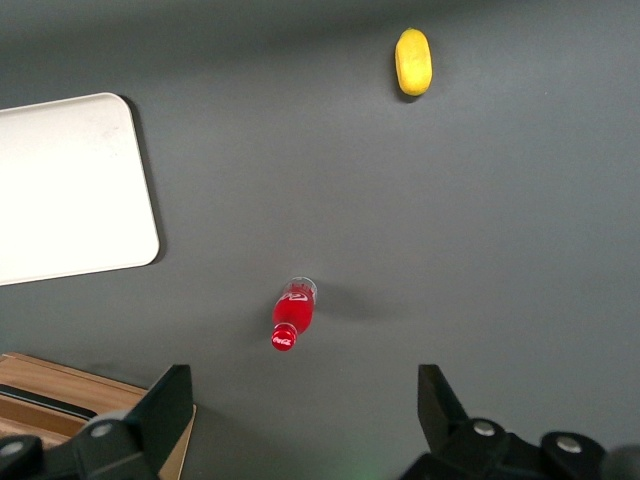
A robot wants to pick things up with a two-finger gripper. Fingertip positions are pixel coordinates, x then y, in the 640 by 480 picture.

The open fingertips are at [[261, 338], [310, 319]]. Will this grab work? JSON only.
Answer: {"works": true}

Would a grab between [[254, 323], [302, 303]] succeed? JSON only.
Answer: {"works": false, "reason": "slips"}

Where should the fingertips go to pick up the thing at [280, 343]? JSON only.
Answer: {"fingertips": [[257, 329], [314, 321]]}

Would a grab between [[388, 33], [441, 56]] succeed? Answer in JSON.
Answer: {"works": true}

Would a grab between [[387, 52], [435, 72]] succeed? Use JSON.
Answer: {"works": true}

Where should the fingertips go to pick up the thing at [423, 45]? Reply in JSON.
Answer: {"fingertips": [[388, 66], [433, 61]]}

